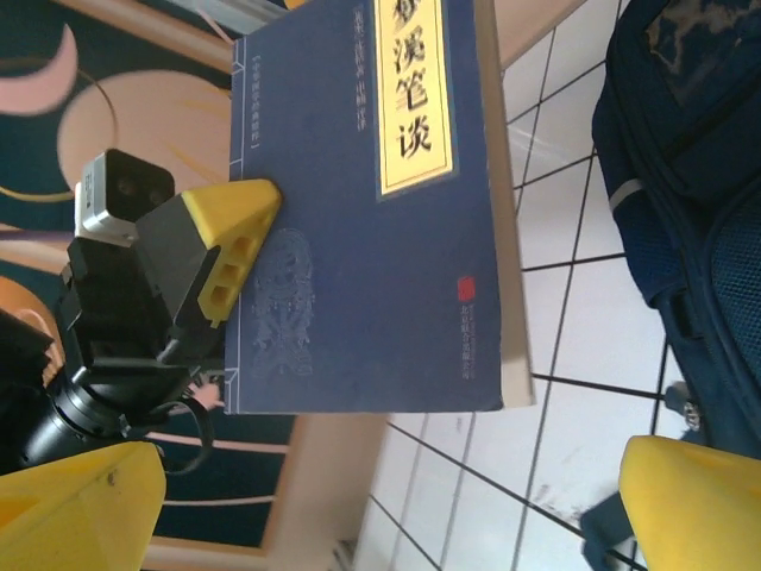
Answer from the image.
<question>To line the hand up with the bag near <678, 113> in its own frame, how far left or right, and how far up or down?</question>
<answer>Right: 6.6 inches and up: 1.7 inches</answer>
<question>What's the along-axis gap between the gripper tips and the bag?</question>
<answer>About 8.5 inches</answer>
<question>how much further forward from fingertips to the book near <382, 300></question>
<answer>About 3.1 inches</answer>
